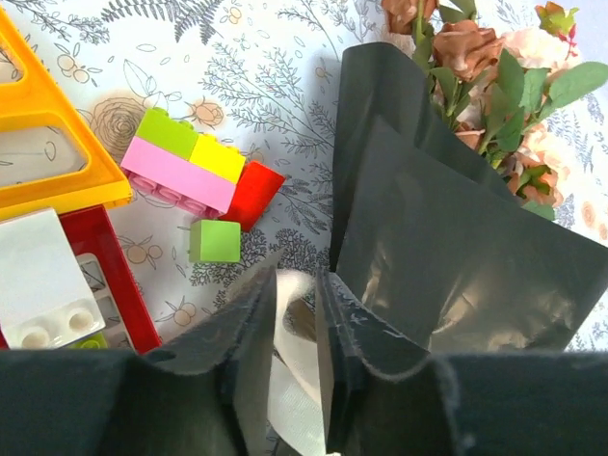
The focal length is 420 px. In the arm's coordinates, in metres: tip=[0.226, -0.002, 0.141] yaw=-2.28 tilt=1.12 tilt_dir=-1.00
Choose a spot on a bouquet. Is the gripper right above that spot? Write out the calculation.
Bouquet: at (506, 77)
Spot straight below the gripper: (192, 289)
Error right in the image ≈ 0.204 m
Error up in the image ≈ 0.159 m
Image right, in the arm's axes = (cos(yaw), sin(yaw)) = (cos(-2.28), sin(-2.28)) = (-0.651, -0.759)
Image up, in the arm's axes = (-sin(yaw), cos(yaw)) = (0.759, -0.651)
Move = error right × image right + error up × image up = 0.204 × (-0.651, -0.759) + 0.159 × (0.759, -0.651) = (-0.012, -0.258) m
New position = tip + move = (0.226, -0.002) + (-0.012, -0.258) = (0.214, -0.260) m
Distance to move = √((-0.012)² + (-0.258)²) = 0.258 m
Lined up (within 0.02 m)? 0.258 ≥ 0.02, so no
